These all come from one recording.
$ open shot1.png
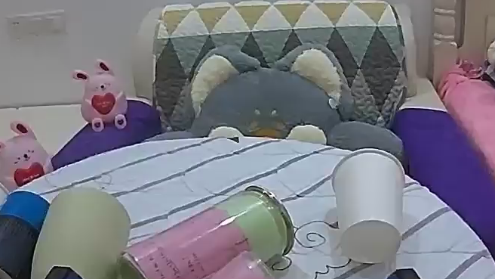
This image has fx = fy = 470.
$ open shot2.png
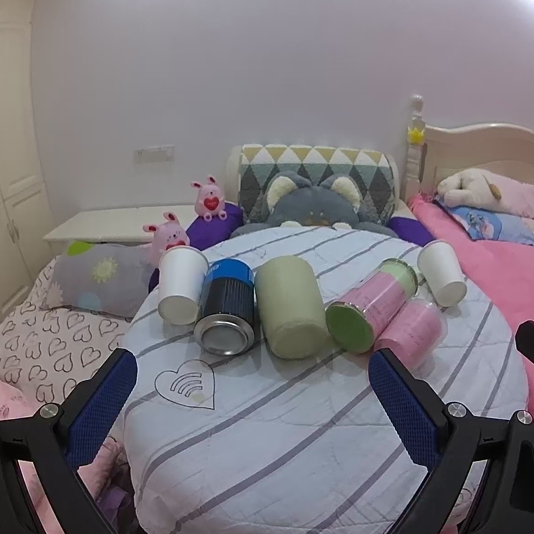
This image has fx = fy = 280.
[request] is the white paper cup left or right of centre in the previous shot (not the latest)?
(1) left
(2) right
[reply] 2
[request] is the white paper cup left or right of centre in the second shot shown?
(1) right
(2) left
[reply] 2
